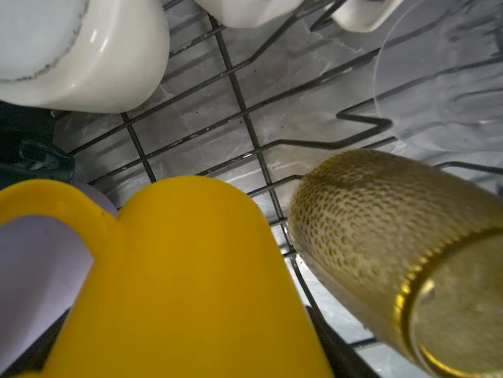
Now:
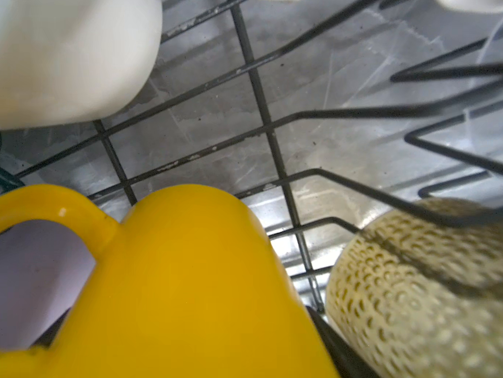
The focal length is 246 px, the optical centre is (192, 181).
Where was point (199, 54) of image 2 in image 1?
[195, 65]
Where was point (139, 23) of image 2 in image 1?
[156, 45]
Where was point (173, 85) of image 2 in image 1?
[177, 88]
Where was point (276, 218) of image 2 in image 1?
[257, 186]
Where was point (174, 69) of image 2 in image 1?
[177, 77]
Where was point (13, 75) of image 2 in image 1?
[99, 72]
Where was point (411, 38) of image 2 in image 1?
[343, 49]
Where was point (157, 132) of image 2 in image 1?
[166, 122]
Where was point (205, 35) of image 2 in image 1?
[199, 52]
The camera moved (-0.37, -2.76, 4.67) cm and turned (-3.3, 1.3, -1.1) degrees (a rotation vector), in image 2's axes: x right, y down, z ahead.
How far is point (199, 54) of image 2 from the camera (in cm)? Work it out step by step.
In image 1: (195, 65)
Lens distortion: small, but non-square pixels can throw off triangulation
Depth by eye ~ 12.7 cm
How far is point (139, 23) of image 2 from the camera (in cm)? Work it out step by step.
In image 1: (156, 45)
Lens distortion: small, but non-square pixels can throw off triangulation
Depth by eye ~ 8.0 cm
